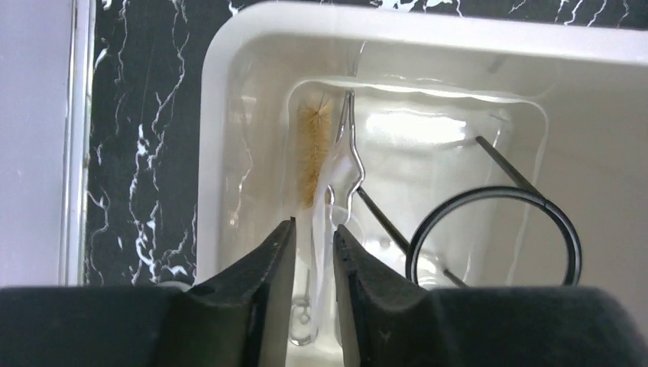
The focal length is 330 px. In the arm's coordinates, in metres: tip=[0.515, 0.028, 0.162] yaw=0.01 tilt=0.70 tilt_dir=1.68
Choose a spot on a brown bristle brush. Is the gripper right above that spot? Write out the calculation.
Brown bristle brush: at (313, 126)
Where the gripper would land: (327, 182)
Offset right in the picture ≈ -0.010 m
Offset up in the picture ≈ 0.044 m
Picture right, in the arm's axes = (cos(yaw), sin(yaw)) = (cos(0.01), sin(0.01)) = (1.000, 0.010)
Picture up, in the arm's axes = (-sin(yaw), cos(yaw)) = (-0.010, 1.000)
Move = offset right × picture right + offset up × picture up = -0.010 × (1.000, 0.010) + 0.044 × (-0.010, 1.000) = (-0.010, 0.044) m
New position = tip + move = (0.515, 0.028) + (-0.010, 0.044) = (0.505, 0.072) m
Length of the move = √((-0.010)² + 0.044²) = 0.045 m
Lined up (within 0.02 m)? 0.045 ≥ 0.02, so no
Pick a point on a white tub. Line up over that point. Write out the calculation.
White tub: at (552, 78)
Where the gripper would land: (327, 182)
Offset right in the picture ≈ 0.111 m
Offset up in the picture ≈ 0.067 m
Picture right, in the arm's axes = (cos(yaw), sin(yaw)) = (cos(0.01), sin(0.01)) = (1.000, 0.010)
Picture up, in the arm's axes = (-sin(yaw), cos(yaw)) = (-0.010, 1.000)
Move = offset right × picture right + offset up × picture up = 0.111 × (1.000, 0.010) + 0.067 × (-0.010, 1.000) = (0.110, 0.068) m
New position = tip + move = (0.515, 0.028) + (0.110, 0.068) = (0.625, 0.096) m
Length of the move = √(0.110² + 0.068²) = 0.129 m
Lined up to begin with (within 0.02 m)? 0.129 ≥ 0.02, so no
